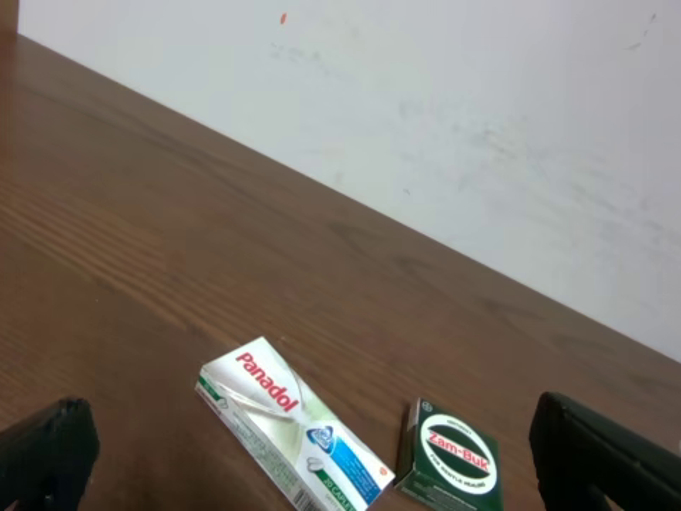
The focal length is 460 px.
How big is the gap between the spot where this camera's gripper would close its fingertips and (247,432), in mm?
183

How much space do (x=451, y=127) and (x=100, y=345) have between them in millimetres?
442

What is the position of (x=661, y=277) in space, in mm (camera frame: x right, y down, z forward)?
(384, 27, 581)

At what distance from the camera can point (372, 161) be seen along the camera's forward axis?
587mm

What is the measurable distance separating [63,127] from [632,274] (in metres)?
0.680

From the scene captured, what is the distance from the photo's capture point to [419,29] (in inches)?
20.08

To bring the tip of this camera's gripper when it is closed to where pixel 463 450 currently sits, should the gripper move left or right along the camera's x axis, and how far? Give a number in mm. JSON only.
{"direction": "right", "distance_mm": 89}

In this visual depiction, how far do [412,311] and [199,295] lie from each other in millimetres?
211

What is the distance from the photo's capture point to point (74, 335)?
277mm

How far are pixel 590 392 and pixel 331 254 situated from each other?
0.294 m

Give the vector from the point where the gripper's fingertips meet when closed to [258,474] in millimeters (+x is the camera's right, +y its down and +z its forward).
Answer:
(-38, 91, 163)

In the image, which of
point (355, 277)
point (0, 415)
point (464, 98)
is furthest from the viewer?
point (464, 98)

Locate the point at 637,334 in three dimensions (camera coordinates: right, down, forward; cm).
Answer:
(38.0, 10.1, 62.0)

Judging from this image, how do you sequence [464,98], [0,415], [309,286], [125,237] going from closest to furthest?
[0,415] < [125,237] < [309,286] < [464,98]

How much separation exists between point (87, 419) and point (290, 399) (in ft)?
0.624

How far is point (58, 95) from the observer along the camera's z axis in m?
0.518

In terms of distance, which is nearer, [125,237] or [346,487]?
[346,487]

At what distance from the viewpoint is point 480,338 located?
47.6 cm

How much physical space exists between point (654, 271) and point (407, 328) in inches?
13.69

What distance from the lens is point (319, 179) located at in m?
0.614

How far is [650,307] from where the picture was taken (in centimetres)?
60.1

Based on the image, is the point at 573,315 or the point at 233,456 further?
the point at 573,315

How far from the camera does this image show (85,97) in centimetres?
54.3

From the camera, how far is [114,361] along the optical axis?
276 mm

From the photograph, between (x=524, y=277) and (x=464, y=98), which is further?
(x=524, y=277)

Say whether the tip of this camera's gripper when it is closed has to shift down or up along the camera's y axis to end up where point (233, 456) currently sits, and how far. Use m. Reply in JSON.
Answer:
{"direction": "down", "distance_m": 0.082}

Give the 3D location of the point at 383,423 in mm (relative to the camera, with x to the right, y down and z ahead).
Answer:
(30, 120, 331)
